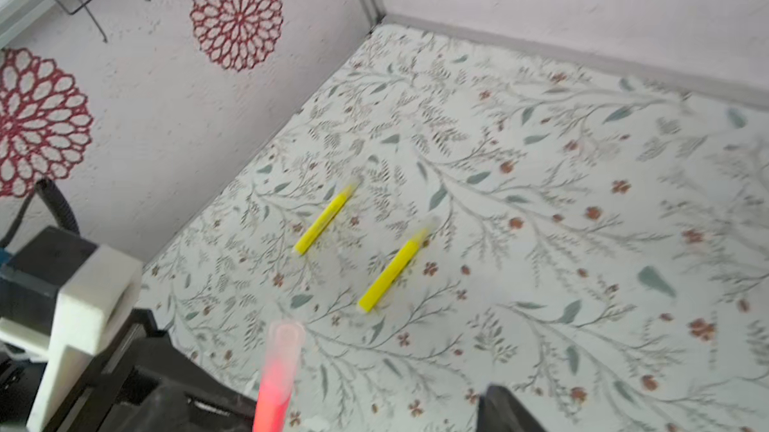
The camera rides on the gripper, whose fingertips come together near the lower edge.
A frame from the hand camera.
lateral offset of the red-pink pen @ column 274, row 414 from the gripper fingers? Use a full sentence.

The lateral shift required before the jaws line up with the red-pink pen @ column 274, row 414 is 2.5 cm left.

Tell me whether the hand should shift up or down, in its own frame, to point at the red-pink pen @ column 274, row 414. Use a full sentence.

For pointing at the red-pink pen @ column 274, row 414, the required vertical shift in the gripper frame is down.

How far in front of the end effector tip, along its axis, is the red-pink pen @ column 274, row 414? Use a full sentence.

For the fingertips to be even with the red-pink pen @ column 274, row 414, the arm must advance 6.8 cm.

